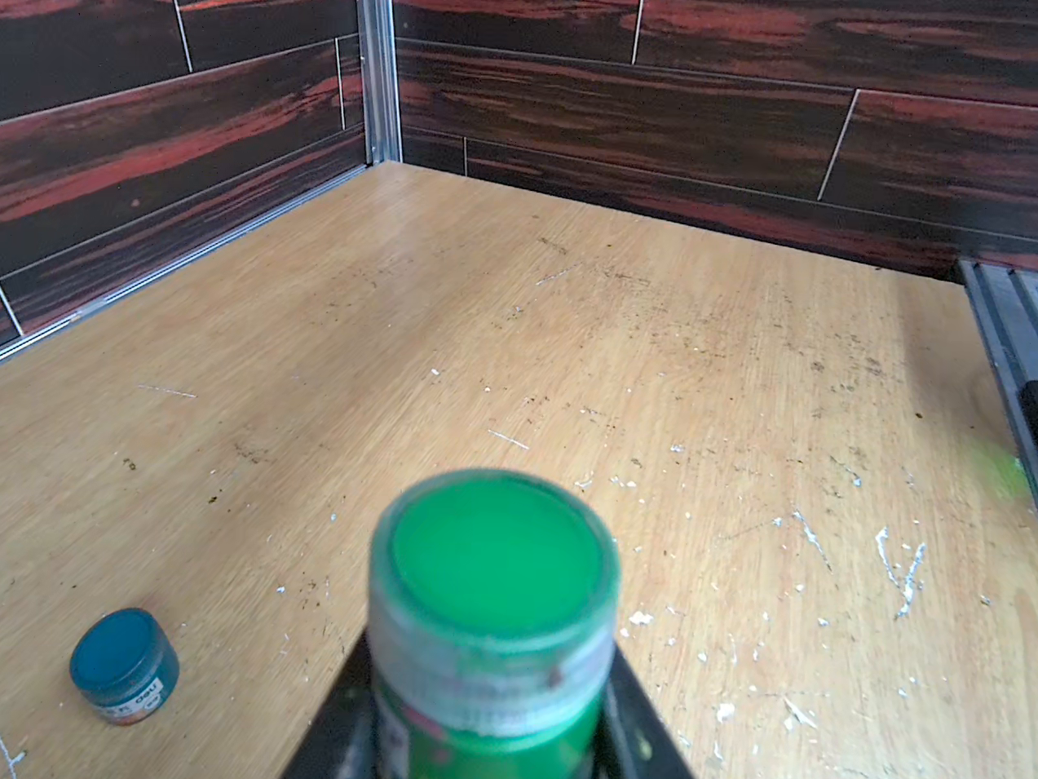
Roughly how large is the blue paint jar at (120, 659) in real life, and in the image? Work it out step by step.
Actual size ≈ 4.3 cm
Edge pixels: (94, 625), (157, 707)
Apparent size = √((157 - 94)² + (707 - 625)²) = 103 px
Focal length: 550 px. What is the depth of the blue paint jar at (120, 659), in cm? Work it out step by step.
Depth = focal length · actual size / apparent size = 550 · 4.3 / 103 = 23.0 cm
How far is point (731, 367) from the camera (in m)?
0.44
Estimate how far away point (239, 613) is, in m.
0.28
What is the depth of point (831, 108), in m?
0.56
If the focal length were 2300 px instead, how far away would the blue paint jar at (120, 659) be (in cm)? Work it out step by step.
Depth = focal length · actual size / apparent size = 2300 · 4.3 / 103 = 96.0 cm
